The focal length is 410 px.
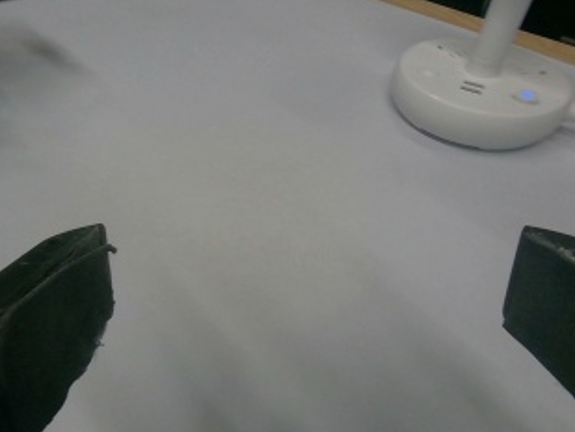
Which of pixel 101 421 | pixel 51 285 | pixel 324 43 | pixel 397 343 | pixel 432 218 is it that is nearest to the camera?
pixel 51 285

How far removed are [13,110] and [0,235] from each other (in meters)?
0.13

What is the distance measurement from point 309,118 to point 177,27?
0.660 feet

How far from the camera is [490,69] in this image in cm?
28.2

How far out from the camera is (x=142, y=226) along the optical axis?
8.58 inches

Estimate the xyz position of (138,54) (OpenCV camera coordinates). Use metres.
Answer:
(-0.134, -0.145, 0.357)

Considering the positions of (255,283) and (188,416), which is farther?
(255,283)

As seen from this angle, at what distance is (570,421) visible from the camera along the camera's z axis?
160mm

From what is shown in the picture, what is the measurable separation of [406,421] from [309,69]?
0.922ft

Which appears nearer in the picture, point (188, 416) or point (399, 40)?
point (188, 416)

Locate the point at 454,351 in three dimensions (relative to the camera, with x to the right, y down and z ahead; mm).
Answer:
(72, 58, 178)

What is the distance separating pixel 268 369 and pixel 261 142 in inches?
6.14

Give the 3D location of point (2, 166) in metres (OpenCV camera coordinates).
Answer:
(-0.181, -0.031, 0.246)

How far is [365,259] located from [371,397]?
69 millimetres

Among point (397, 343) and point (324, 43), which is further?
point (324, 43)

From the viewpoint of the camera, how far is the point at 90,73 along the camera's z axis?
331 millimetres

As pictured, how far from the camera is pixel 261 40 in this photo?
0.39 metres

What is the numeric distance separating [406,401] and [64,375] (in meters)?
0.14

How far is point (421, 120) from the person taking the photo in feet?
0.92

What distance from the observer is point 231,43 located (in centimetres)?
37.7

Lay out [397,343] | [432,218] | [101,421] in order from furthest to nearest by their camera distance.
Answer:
[432,218] > [397,343] > [101,421]

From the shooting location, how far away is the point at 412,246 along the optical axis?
21.8 cm

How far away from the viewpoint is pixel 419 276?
20.5 centimetres
